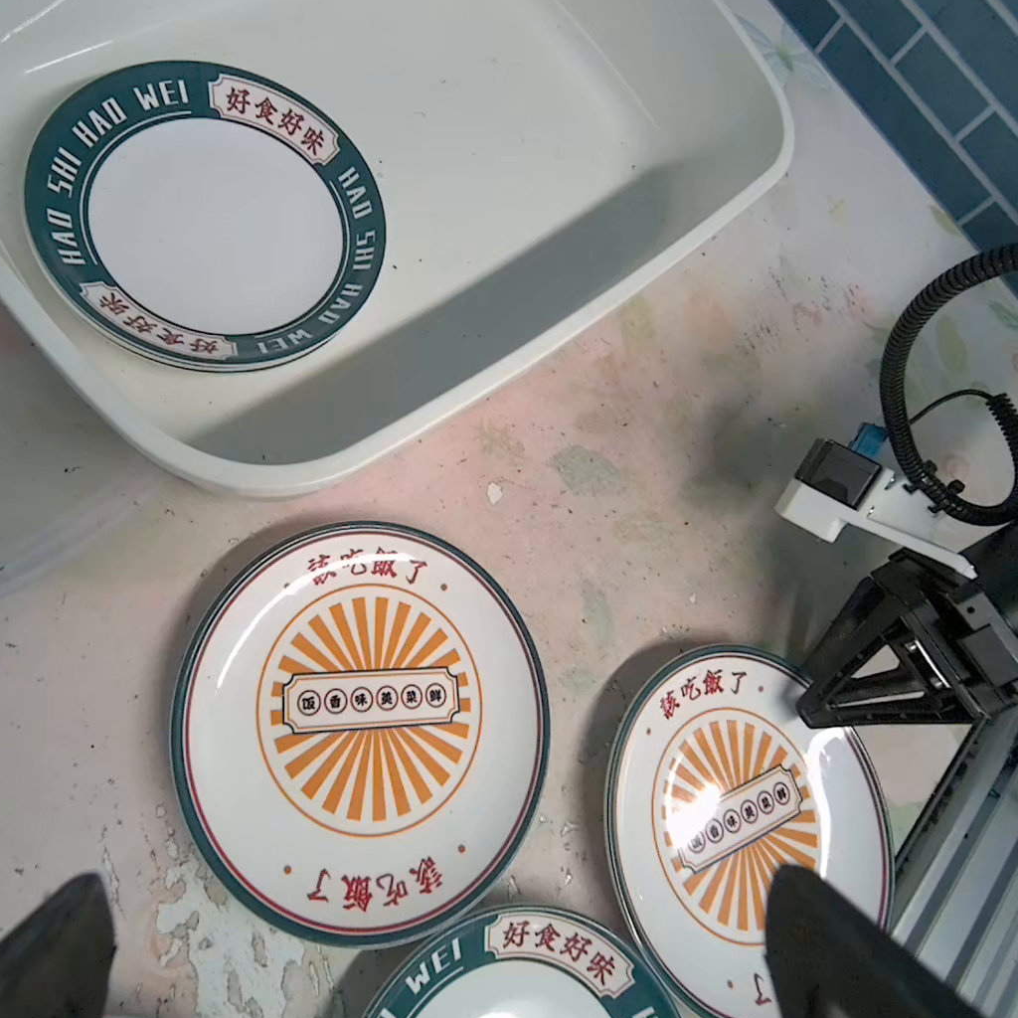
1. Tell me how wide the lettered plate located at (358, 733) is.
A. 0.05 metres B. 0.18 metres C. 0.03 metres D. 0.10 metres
B
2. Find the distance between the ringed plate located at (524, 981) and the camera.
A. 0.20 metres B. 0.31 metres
B
